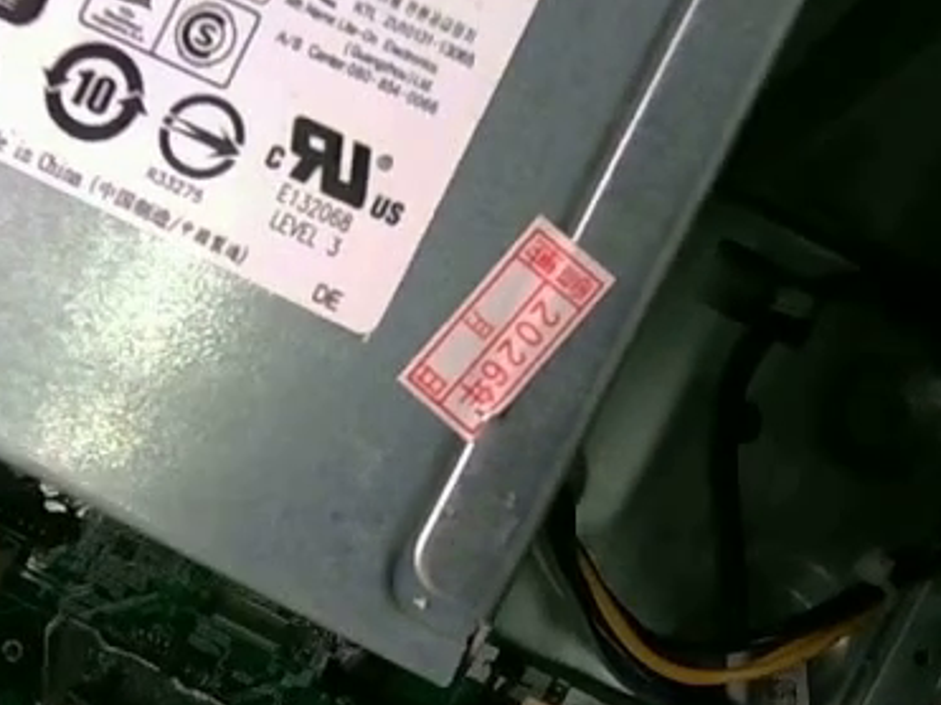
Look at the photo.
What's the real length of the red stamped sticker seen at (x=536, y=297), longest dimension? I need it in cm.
1.5cm
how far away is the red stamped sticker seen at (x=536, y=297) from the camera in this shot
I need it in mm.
69mm
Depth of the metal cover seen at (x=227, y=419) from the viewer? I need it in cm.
7.0cm
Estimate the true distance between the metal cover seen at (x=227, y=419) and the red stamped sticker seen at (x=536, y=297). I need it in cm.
2.3cm
